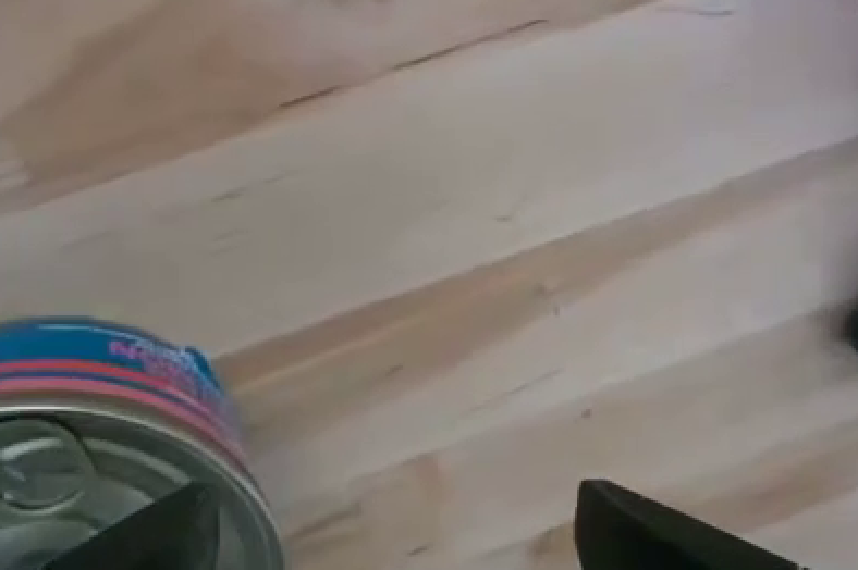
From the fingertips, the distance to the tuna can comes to 5.5 cm.
